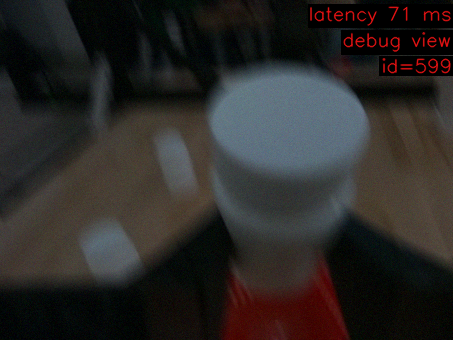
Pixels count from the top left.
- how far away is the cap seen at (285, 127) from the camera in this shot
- 2.5 inches
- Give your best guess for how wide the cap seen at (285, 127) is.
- 1.2 inches
